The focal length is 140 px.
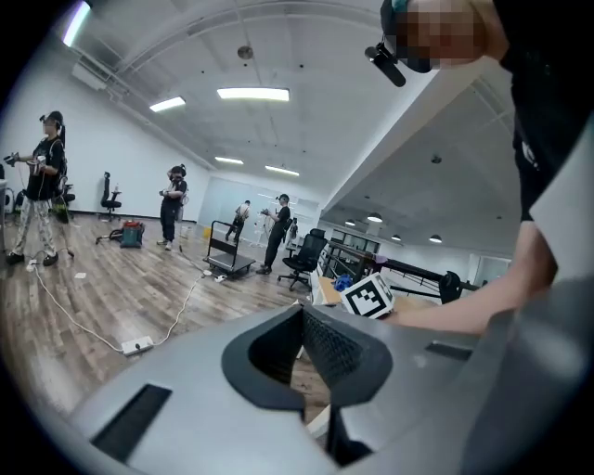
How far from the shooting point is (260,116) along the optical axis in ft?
9.889

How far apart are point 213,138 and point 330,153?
4.507 m

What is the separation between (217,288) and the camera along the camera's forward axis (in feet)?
5.392

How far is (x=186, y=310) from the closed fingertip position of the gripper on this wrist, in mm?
1614

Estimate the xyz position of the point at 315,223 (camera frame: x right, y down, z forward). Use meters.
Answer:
(0.624, -0.495, 5.757)

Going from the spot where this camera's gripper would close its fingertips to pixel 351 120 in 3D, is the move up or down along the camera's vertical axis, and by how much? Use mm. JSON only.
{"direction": "up", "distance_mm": 2602}

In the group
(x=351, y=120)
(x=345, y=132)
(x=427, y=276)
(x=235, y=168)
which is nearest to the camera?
(x=427, y=276)

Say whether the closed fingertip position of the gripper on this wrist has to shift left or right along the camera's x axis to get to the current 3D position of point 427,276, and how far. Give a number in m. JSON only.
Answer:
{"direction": "right", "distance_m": 1.268}

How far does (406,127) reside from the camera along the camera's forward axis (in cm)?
86.0

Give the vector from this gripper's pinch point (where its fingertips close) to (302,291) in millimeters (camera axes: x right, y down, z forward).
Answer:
(27, 962, 2270)

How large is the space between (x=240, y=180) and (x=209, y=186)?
5.338 feet

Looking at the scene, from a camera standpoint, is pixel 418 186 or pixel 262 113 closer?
pixel 262 113

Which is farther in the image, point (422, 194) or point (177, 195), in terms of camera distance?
point (422, 194)

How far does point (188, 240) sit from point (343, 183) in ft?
13.633

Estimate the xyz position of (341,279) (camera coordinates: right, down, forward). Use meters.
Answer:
(0.262, 0.287, 0.849)

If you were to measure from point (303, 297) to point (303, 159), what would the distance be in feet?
15.289

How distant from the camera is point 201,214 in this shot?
574.9 cm

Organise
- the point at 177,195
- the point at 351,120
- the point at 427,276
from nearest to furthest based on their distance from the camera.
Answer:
the point at 427,276
the point at 177,195
the point at 351,120

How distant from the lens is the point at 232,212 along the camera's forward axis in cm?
572.2

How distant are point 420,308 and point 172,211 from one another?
3886 millimetres

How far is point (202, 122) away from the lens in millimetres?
3311

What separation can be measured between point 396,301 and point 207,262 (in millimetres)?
2471

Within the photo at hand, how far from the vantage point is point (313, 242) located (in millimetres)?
2761

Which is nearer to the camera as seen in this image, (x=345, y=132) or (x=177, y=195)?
(x=177, y=195)

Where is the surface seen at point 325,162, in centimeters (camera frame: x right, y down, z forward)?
(89.4, -257.1, 459.5)

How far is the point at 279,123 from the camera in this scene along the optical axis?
3.230 metres

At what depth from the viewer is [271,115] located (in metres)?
2.933
